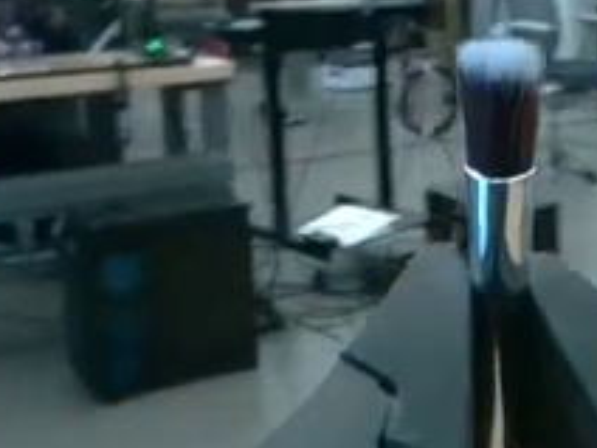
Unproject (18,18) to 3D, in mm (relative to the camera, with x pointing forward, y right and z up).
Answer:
(2974, -879, 656)

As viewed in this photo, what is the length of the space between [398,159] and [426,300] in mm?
3968

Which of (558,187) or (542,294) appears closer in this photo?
(542,294)

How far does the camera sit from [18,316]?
10.245 feet

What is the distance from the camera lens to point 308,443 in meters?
0.07

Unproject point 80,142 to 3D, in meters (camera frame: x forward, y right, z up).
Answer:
(2.832, -0.645, 0.251)

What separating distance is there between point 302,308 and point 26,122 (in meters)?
1.01

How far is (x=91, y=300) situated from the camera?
2397mm

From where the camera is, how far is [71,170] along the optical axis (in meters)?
2.82

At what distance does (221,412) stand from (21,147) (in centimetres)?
101.2

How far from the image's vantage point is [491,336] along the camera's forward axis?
0.310ft

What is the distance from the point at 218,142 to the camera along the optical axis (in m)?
2.96

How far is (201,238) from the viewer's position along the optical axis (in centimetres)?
245.2

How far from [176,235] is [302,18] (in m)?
1.09

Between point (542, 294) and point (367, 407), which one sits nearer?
point (367, 407)

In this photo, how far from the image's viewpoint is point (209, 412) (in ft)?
7.84

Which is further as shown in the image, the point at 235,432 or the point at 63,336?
the point at 63,336

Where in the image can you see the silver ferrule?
(491, 446)
